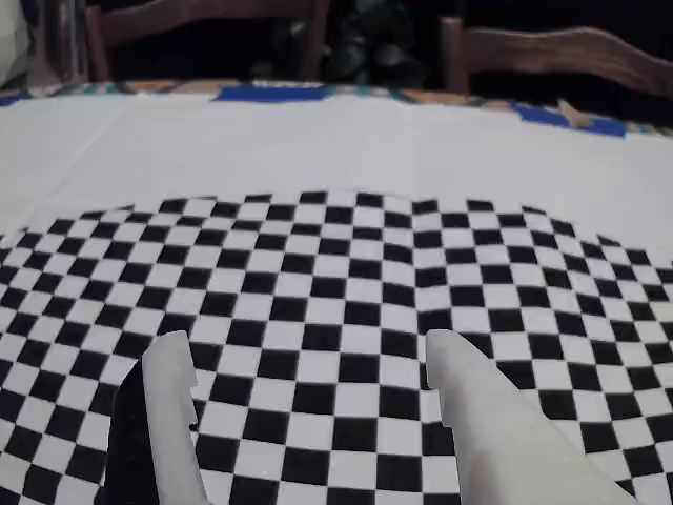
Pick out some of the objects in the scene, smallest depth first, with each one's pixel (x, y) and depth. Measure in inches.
black and white checkered cloth: [304, 316], 12.2 in
brown wooden chair: [466, 52], 26.0 in

